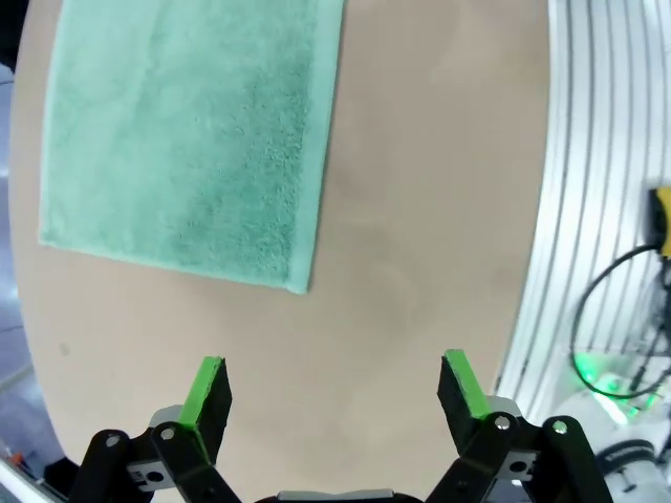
Q1. Tell me the distance from the viewpoint to pixel <426, 166>. Give it in cm. Round it. Leave out the unit.
A1. 27

Q2. what depth is pixel <294, 340> at
Give it in cm. Round it. Leave out the unit.
A2. 33

Q3. How far away does pixel <372, 244> sit from the point where this was shot? Give it in cm. Round it. Leave out the unit.
A3. 29

Q4. what depth is pixel <547, 170> at
Give it in cm. Round it. Leave out the unit.
A4. 37

Q5. the camera and pixel <580, 16> less than 14 centimetres apart?
A5. nope

